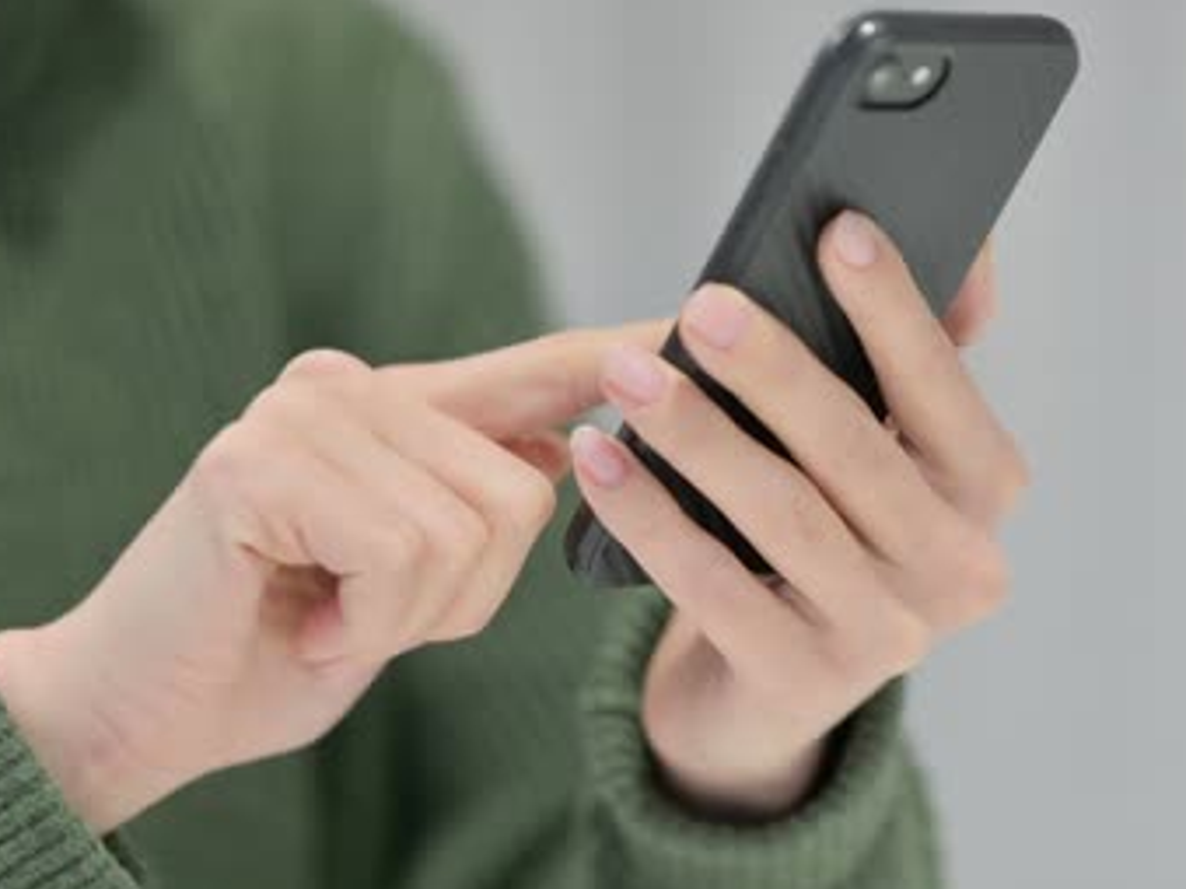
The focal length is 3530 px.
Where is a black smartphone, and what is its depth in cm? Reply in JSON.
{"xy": [890, 166], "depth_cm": 68.5}
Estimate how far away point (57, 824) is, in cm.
71.8
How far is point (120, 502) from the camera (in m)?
0.873
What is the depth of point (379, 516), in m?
0.680
